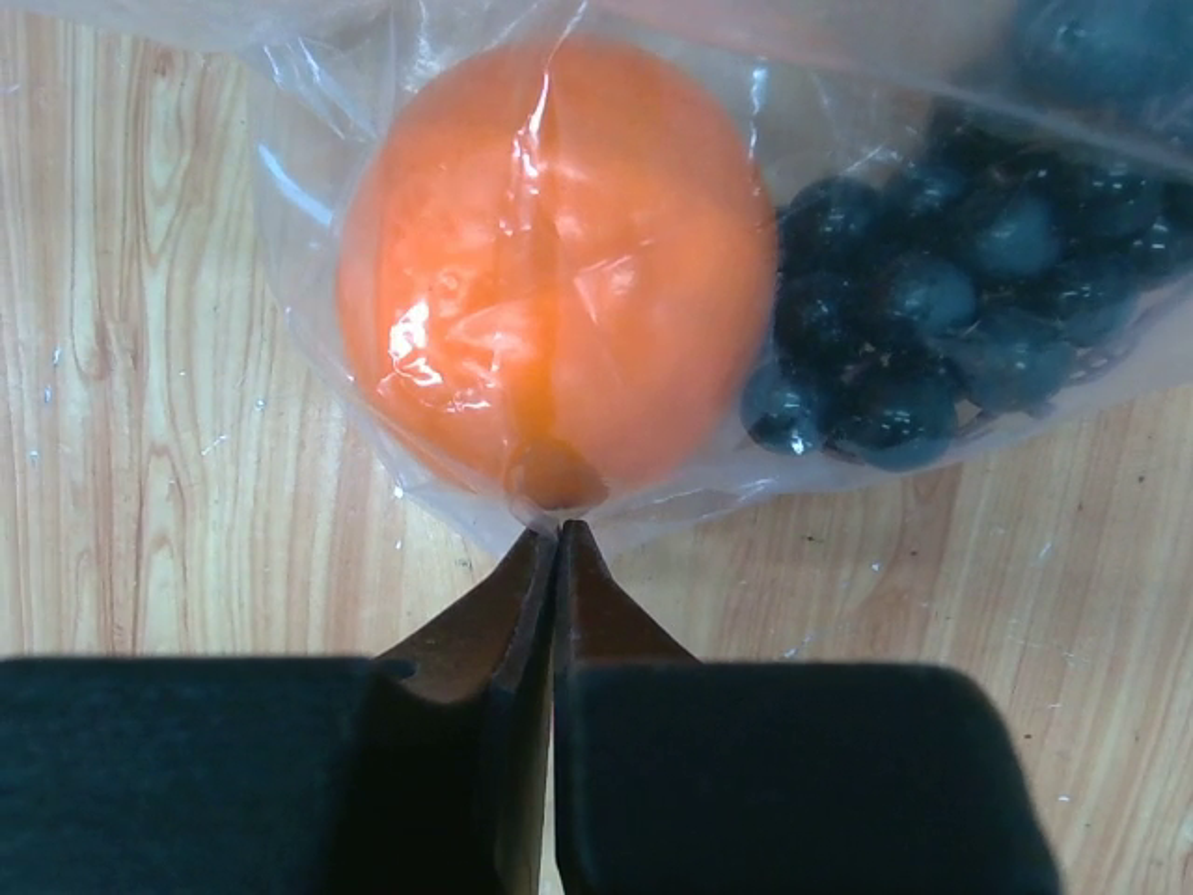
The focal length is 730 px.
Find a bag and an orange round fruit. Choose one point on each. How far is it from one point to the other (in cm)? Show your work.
Bag: at (644, 269), depth ~ 12.3 cm
Orange round fruit: at (552, 289), depth ~ 12.3 cm
Difference across the image ~ 1.6 cm
Depth difference = 12.3 - 12.3 = 0.0 cm
Distance = sqrt(difference across the image**2 + depth difference**2) = sqrt(1.6**2 + 0.0**2) = 1.6 cm
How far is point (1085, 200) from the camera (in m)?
0.14
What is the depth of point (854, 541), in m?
0.18
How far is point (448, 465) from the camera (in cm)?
13.4
